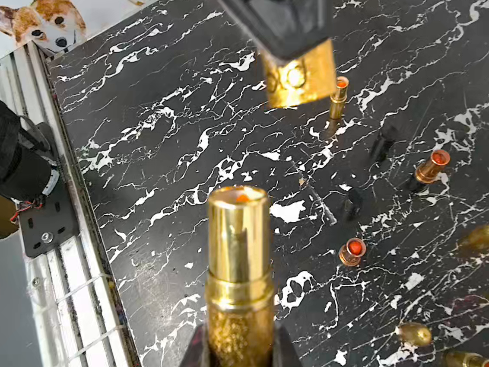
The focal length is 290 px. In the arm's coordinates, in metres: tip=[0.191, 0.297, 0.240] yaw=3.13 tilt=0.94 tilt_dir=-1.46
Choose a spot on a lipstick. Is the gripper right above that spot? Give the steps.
Lipstick: at (236, 243)
Where the gripper would land: (246, 339)
Gap right in the image ≈ 0.005 m, after correcting for the viewing angle (in raw pixels, the point is left of the landing spot)
Gap up in the image ≈ 0.020 m
Image right, in the arm's axes = (cos(yaw), sin(yaw)) = (cos(3.13), sin(3.13)) = (-1.000, 0.012)
Image up, in the arm's axes = (-sin(yaw), cos(yaw)) = (-0.012, -1.000)
Move = gap right * image right + gap up * image up = 0.005 * (-1.000, 0.012) + 0.020 * (-0.012, -1.000) = (-0.005, -0.020) m
Goal = tip + move = (0.191, 0.297) + (-0.005, -0.020) = (0.186, 0.277) m
Length of the move = sqrt((-0.005)^2 + (-0.020)^2) = 0.021 m
Lined up (within 0.02 m)? 0.021 >= 0.02, so no
